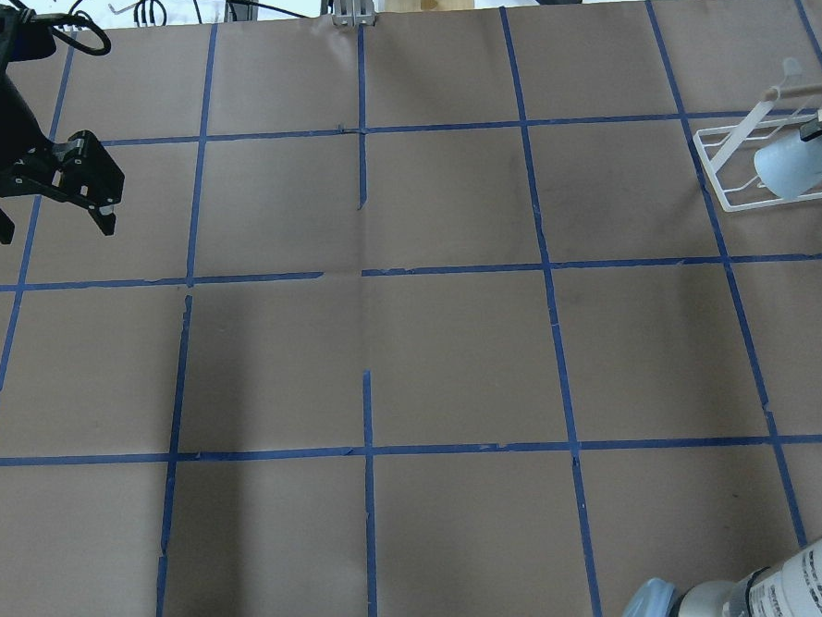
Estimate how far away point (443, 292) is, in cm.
86.6
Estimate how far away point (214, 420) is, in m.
0.810
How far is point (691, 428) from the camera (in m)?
0.774
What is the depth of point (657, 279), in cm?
85.9
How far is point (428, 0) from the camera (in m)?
1.148
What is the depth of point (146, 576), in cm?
74.1
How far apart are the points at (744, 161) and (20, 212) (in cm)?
104.9
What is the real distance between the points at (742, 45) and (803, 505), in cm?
68.0
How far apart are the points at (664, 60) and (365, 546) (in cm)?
83.8
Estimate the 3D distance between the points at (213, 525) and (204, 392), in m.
0.162
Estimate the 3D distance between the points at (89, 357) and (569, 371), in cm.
62.4
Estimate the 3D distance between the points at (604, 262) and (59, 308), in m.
0.743
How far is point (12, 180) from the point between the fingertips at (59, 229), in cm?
9.1
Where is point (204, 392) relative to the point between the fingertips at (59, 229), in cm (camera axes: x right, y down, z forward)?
7.0, 18.7, 25.7
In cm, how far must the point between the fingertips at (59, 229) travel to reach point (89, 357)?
33.5
